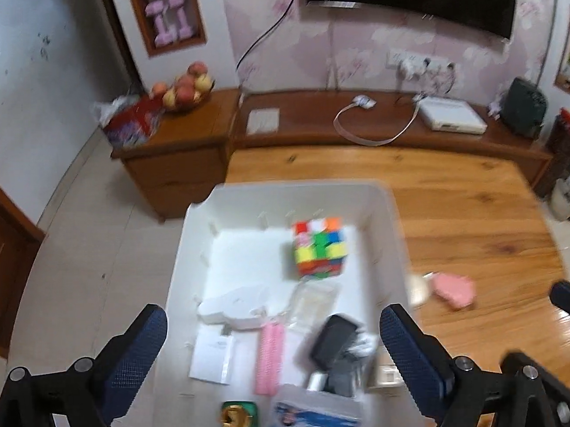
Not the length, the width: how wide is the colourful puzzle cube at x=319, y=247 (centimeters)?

6.0cm

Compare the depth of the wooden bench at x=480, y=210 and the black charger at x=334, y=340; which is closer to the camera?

the black charger

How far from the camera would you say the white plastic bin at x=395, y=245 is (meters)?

0.270m

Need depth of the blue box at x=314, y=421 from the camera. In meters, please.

0.200m

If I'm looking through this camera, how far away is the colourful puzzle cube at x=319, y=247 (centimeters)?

30.2cm

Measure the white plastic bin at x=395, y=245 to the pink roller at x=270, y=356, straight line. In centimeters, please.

18.1cm

